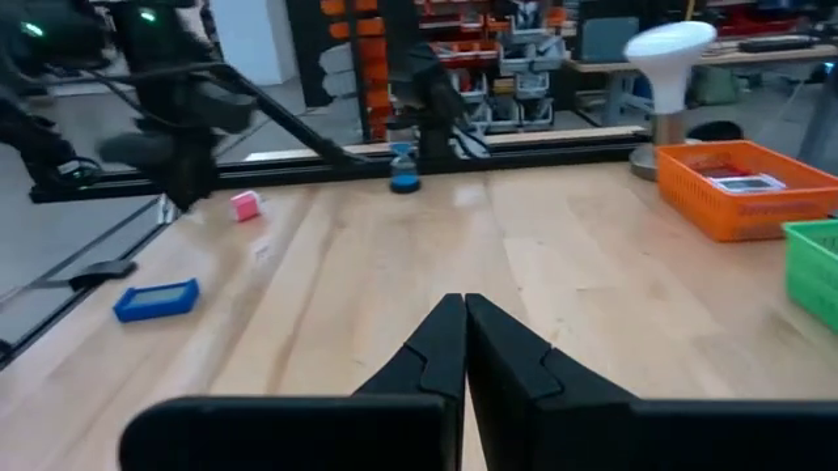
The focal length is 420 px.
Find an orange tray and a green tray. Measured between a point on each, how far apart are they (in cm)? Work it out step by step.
Orange tray: at (735, 216), depth ~ 39.9 cm
Green tray: at (809, 236), depth ~ 32.8 cm
Gap across the image ~ 2.0 cm
Depth gap = 39.9 - 32.8 = 7.1 cm
Distance = sqrt(gap across the image**2 + depth gap**2) = sqrt(2.0**2 + 7.1**2) = 7.4 cm
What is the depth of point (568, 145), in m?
0.663
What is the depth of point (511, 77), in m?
2.147
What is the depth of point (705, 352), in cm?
29.6
